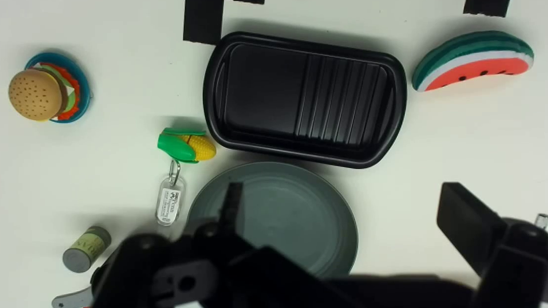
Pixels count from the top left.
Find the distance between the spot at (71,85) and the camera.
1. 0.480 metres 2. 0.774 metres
1
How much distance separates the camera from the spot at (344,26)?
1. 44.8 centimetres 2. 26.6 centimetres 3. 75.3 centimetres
1
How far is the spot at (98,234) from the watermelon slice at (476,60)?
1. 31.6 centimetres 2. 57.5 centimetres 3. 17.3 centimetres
2
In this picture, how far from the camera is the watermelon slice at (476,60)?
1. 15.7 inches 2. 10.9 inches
1
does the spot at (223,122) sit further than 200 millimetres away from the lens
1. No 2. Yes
2
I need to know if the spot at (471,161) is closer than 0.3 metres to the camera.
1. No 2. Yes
1
